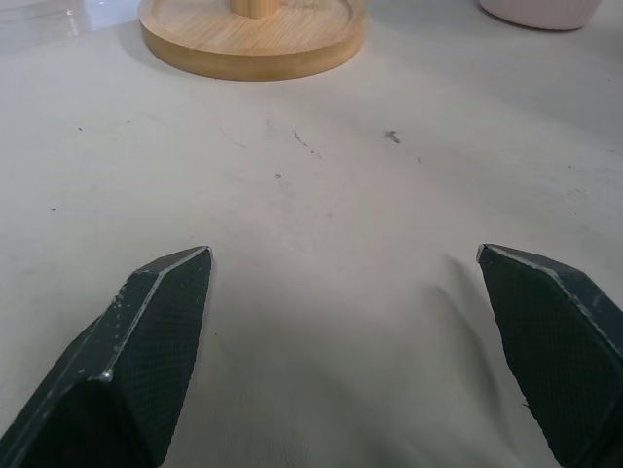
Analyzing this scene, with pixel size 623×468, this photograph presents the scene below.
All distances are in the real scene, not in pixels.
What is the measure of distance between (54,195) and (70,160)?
0.019 metres

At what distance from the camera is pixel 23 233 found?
118mm

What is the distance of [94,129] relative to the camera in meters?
0.155

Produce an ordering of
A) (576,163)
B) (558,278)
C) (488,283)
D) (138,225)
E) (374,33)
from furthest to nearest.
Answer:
1. (374,33)
2. (576,163)
3. (138,225)
4. (488,283)
5. (558,278)

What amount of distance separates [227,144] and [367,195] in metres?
0.060

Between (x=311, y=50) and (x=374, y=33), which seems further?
(x=374, y=33)

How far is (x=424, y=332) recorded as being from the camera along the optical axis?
0.329 feet

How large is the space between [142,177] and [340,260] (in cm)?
7.8

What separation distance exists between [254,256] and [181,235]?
0.025m

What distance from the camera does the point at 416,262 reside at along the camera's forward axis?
116mm

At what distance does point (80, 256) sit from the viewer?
113 mm

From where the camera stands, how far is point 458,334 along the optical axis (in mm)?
101

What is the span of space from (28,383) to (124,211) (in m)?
0.056

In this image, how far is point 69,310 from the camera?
10.2 cm

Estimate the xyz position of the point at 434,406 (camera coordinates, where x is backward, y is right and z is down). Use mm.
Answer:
(-90, 29, 40)

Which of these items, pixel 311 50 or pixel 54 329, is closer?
pixel 54 329

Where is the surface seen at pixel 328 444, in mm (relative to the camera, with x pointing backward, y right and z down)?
(-84, 4, 46)

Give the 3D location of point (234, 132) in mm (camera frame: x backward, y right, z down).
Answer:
(-158, -32, -43)

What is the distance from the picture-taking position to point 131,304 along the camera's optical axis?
0.066 metres

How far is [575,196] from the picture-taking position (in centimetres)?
14.1

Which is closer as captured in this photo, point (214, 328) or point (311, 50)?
point (214, 328)

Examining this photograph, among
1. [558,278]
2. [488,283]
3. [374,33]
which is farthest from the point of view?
[374,33]

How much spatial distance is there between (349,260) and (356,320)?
0.064ft
